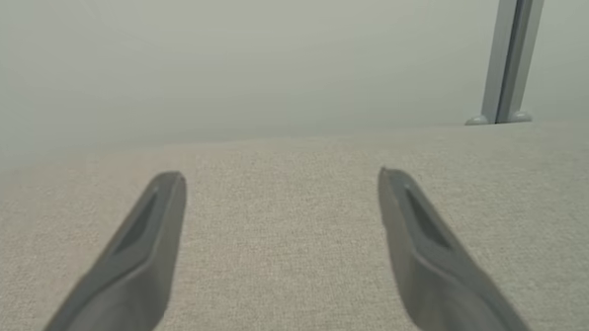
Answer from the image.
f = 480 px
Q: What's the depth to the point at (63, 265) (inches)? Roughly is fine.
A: Roughly 14 in
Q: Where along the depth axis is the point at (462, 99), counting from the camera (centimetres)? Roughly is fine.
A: Roughly 81 cm
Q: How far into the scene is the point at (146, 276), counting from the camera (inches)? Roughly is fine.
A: Roughly 3 in
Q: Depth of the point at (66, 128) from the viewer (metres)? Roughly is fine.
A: Roughly 0.76 m
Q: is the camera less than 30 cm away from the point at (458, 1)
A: No
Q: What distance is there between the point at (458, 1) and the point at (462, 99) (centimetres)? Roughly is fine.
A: Roughly 17 cm
